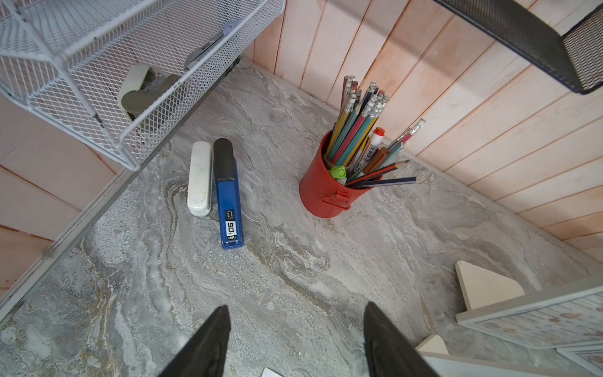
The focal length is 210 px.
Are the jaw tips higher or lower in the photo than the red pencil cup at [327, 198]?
lower

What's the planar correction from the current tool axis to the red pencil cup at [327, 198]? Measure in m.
right: 0.045, down: 0.054

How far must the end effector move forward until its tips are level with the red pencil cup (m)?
0.201

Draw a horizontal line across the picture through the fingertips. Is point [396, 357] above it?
no

